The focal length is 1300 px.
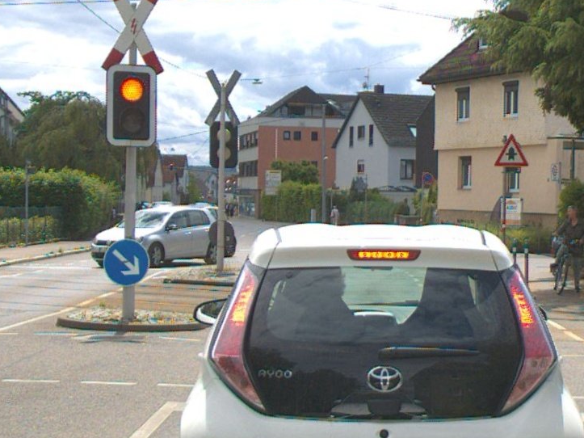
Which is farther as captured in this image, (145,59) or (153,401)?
(145,59)

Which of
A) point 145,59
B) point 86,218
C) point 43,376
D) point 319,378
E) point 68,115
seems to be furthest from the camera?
point 68,115

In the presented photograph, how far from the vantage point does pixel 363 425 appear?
16.1 ft

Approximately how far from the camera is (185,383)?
12040 millimetres

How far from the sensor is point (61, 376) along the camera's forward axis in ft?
40.9

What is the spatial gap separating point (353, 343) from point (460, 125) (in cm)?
5203

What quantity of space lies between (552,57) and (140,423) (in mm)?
19444

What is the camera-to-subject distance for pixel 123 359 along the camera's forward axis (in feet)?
45.1

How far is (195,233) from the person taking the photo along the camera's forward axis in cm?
3471

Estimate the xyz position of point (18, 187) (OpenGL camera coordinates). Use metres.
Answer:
(-11.25, 1.25, -54.68)

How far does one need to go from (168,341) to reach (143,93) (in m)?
3.26

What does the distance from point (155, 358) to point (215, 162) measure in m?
16.4

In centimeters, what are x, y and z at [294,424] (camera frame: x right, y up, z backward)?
(1, -74, -494)

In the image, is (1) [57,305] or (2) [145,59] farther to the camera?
(1) [57,305]

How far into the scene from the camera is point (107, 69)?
680 inches

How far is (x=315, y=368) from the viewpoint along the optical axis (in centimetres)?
497

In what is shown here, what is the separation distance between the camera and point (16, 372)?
1261 centimetres

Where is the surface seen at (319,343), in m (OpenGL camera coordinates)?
(0.11, -0.45, -4.99)

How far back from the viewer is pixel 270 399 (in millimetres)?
4952

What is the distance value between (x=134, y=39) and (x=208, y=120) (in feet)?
41.1

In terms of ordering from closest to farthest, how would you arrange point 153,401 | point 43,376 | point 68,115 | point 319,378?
point 319,378 → point 153,401 → point 43,376 → point 68,115

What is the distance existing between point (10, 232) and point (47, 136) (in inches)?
1057
